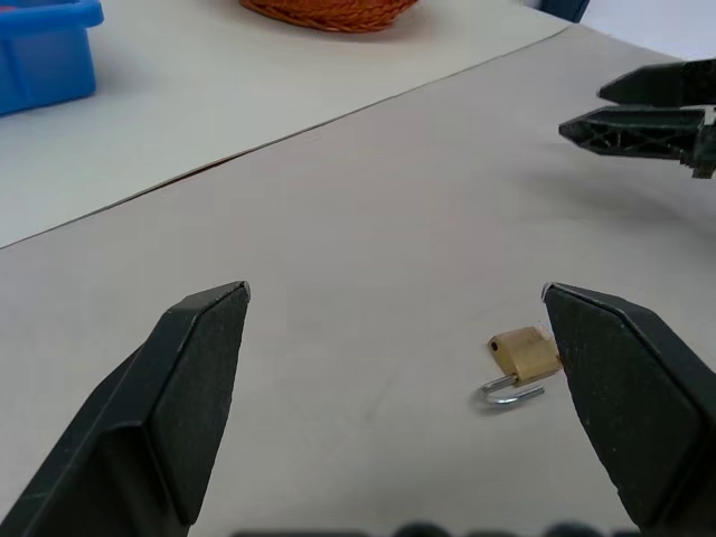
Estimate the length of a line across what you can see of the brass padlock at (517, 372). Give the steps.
Real size ≈ 3.2 cm
Opposite edges: (507, 332), (524, 400)
Size in the image = √((524 − 507)² + (400 − 332)²) = 70 px
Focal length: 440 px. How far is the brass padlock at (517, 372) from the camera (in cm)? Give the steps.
Distance from the camera = focal length × real size ÷ size in the image = 440 × 3.2 ÷ 70 = 20.1 cm
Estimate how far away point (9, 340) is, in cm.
16.9
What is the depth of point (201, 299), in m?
0.084
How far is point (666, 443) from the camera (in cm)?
6.4
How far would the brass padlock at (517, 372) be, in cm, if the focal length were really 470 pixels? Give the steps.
Distance from the camera = focal length × real size ÷ size in the image = 470 × 3.2 ÷ 70 = 21.5 cm
